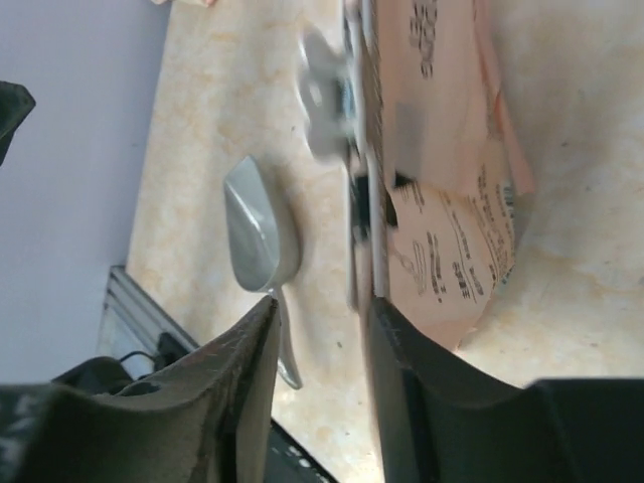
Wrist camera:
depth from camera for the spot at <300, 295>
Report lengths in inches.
~17.1 in

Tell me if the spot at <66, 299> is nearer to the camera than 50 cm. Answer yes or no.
no

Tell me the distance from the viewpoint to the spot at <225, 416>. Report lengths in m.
~0.073 m

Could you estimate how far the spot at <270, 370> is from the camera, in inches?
~4.8 in

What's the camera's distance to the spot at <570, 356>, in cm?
~26.4 cm

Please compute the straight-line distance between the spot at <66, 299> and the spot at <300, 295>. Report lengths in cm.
~50.0 cm

